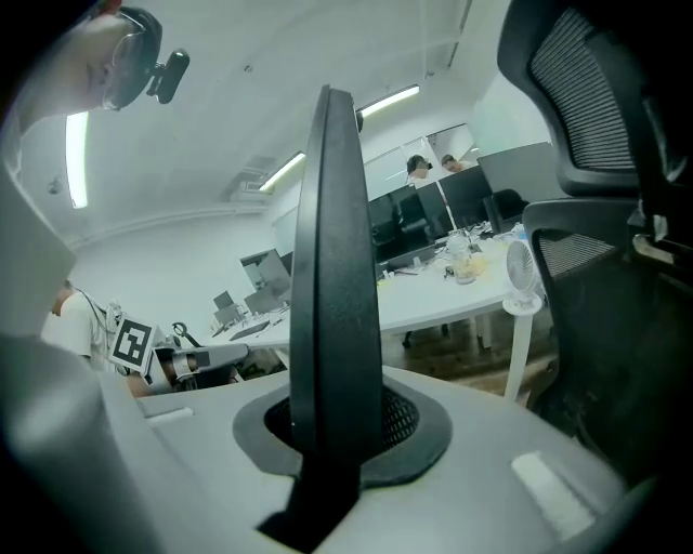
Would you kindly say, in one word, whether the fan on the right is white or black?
White
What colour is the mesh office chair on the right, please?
The mesh office chair is black.
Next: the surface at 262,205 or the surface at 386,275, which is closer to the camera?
The surface at 386,275
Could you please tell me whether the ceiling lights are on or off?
Switched on
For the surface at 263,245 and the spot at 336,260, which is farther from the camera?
The surface at 263,245
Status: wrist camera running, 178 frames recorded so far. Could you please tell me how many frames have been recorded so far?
178 frames
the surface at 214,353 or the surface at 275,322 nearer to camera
The surface at 214,353
